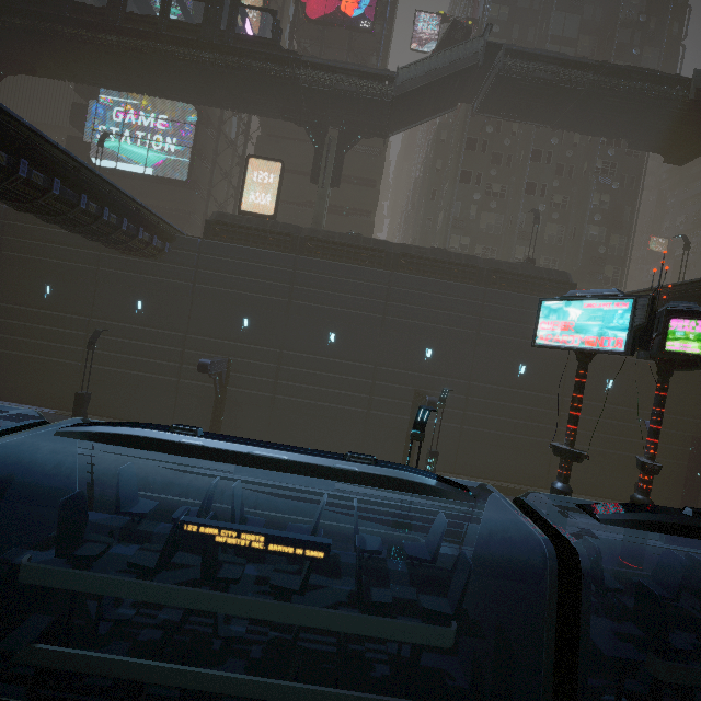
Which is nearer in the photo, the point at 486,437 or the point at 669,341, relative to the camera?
the point at 669,341

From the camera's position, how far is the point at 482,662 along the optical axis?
582 centimetres

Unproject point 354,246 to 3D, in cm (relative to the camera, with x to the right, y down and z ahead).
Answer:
(24, -658, 2228)

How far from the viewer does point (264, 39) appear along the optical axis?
22203mm

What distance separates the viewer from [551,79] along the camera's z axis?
2280 centimetres

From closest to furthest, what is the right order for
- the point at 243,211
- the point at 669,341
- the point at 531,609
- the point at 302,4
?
the point at 531,609 < the point at 669,341 < the point at 243,211 < the point at 302,4

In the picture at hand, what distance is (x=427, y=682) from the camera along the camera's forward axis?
609cm

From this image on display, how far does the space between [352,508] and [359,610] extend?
10.6 metres

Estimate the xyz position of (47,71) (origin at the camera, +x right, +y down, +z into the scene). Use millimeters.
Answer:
(-22371, -20591, 25891)

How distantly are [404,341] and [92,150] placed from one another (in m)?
33.4

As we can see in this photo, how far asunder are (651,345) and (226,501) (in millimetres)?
15286

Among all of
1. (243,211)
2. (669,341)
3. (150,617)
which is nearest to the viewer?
(150,617)

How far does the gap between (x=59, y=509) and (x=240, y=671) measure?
389 cm

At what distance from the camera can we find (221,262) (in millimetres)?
21688

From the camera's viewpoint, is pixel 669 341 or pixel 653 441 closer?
pixel 669 341

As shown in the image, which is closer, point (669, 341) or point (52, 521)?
point (52, 521)

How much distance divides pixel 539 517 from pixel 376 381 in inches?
645

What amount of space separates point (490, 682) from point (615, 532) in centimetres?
1648

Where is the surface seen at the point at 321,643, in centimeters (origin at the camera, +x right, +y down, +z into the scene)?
(-54, 545, 652)

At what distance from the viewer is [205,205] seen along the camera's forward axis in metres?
32.7

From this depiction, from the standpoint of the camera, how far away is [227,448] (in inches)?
207

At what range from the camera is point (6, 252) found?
21531mm

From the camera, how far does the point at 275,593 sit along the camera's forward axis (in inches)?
198
